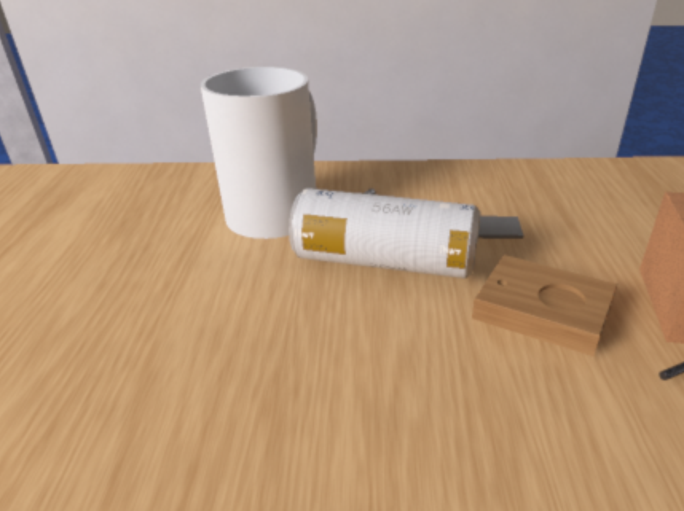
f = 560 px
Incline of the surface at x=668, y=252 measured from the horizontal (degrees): 90
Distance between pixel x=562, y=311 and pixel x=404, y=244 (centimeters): 11
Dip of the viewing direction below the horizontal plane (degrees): 32
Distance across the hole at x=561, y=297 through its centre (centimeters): 3
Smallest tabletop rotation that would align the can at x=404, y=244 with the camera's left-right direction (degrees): 16
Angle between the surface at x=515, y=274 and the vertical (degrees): 90
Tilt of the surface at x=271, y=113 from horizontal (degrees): 90
